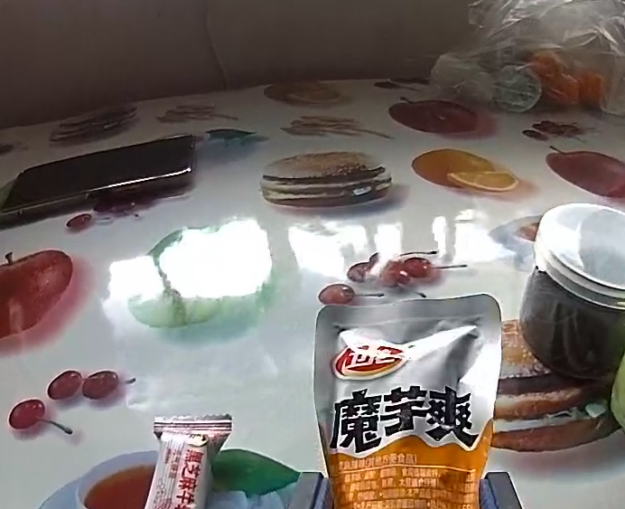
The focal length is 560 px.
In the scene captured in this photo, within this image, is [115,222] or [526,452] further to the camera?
[115,222]

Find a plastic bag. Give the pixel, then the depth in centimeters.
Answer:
(547, 32), 46.9 centimeters

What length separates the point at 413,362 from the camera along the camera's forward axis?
14.1 centimetres

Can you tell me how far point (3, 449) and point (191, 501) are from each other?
11.3 cm

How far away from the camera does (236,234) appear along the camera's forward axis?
0.35 m

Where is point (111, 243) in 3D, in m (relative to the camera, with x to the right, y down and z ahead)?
(-0.133, -0.011, 0.351)

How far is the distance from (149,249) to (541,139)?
344 millimetres

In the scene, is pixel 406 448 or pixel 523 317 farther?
pixel 523 317

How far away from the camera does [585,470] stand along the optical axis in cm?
20.1

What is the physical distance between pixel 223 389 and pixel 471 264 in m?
0.16

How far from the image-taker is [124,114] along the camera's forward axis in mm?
540

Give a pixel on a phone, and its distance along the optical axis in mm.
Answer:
(96, 181), 410 mm

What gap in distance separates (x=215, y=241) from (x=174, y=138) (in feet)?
0.50

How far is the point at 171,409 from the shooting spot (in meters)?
0.24

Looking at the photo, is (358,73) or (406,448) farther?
(358,73)

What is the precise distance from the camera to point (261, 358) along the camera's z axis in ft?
0.87

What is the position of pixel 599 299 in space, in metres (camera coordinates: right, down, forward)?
(0.122, 0.016, 0.215)

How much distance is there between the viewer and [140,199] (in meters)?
0.40

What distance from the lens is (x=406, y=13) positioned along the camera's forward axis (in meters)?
0.58
